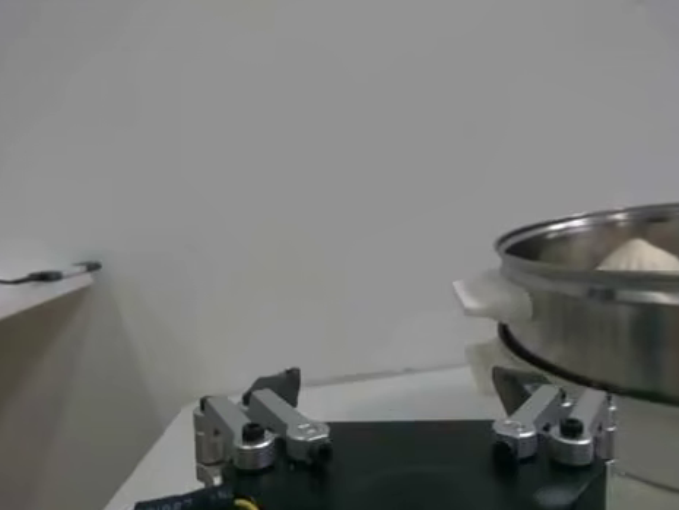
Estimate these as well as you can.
Q: Please report the distance between the lens and the steamer @ column 675, row 332.
(A) 9 inches
(B) 6 inches
A: A
Q: Which object lies further away from the lens, the surface at column 8, row 295 or the surface at column 21, row 488?
(A) the surface at column 21, row 488
(B) the surface at column 8, row 295
A: A
Q: What is the distance between the surface at column 21, row 488 and the steamer @ column 675, row 332, measured point to point?
(A) 18 inches
(B) 10 inches
(C) 5 inches
(D) 35 inches
A: D
Q: Say the depth of the surface at column 100, row 279.
(A) 63 inches
(B) 96 inches
(C) 42 inches
(D) 27 inches
A: D
Q: Straight-line distance, the surface at column 197, row 179 to the surface at column 100, row 279?
(A) 4 inches
(B) 8 inches
A: B
